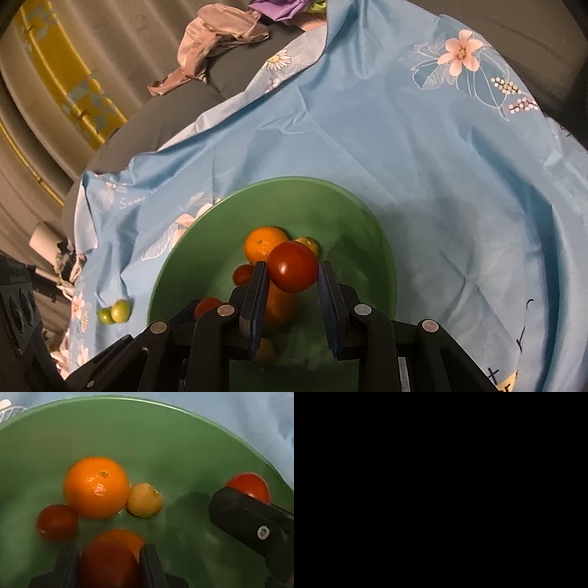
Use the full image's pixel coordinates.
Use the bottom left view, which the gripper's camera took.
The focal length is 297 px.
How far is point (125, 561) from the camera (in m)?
0.116
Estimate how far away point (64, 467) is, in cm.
21.0
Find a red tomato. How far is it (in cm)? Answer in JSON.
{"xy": [110, 577], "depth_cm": 11.2}
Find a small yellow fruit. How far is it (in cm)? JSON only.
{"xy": [144, 500], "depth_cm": 21.7}
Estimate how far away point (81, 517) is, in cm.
21.2
